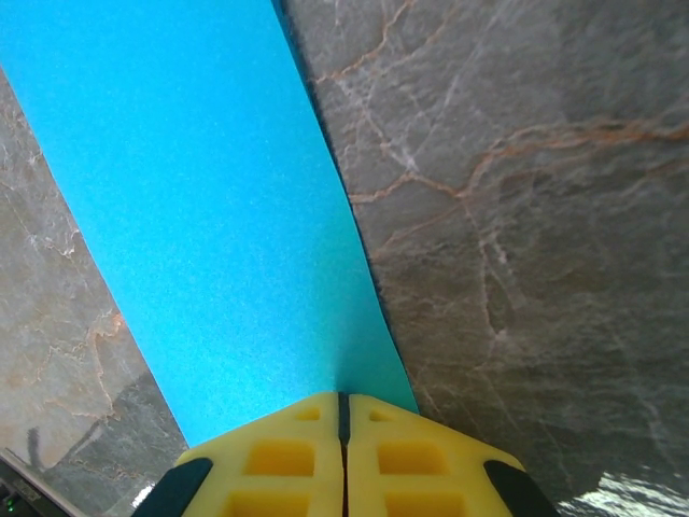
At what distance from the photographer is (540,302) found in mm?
61

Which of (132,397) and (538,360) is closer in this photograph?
(538,360)

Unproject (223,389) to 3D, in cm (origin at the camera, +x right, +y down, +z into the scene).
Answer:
(-3.5, 3.8, 11.7)

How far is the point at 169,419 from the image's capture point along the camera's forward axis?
0.15 metres

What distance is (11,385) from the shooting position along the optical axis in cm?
26.7

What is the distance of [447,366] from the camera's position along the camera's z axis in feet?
0.24

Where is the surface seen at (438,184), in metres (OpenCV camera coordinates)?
(0.013, -0.010, 0.063)

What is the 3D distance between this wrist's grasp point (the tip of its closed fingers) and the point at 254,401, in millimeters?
31

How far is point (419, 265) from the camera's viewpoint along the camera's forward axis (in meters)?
0.07

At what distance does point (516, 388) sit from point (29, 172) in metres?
0.16

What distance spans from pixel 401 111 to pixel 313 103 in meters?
0.02

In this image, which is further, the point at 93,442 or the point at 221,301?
the point at 93,442

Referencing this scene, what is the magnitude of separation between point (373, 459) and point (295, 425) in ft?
0.05

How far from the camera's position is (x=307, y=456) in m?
0.07

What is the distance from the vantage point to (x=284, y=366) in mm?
98

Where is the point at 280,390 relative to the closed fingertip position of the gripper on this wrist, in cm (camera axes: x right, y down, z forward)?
(-1.7, -0.2, 0.9)

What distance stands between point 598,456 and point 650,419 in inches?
0.43

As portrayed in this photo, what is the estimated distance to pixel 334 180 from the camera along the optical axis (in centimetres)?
7.2

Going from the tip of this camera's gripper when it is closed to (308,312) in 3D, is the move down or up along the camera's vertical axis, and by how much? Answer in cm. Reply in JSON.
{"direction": "up", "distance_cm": 2.3}

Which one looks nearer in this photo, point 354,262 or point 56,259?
point 354,262

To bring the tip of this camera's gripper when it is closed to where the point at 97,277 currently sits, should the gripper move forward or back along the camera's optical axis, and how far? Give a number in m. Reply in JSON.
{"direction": "forward", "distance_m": 0.045}

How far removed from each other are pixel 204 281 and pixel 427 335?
0.06m

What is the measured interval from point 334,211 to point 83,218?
3.75 inches

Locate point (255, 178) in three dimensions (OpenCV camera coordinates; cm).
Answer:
(-1.8, -1.5, 8.1)

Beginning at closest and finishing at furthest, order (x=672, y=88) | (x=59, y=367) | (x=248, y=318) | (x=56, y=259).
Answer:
(x=672, y=88), (x=248, y=318), (x=56, y=259), (x=59, y=367)

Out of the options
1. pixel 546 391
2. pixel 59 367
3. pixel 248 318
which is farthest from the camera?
pixel 59 367

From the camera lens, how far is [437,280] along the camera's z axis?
6.9 cm
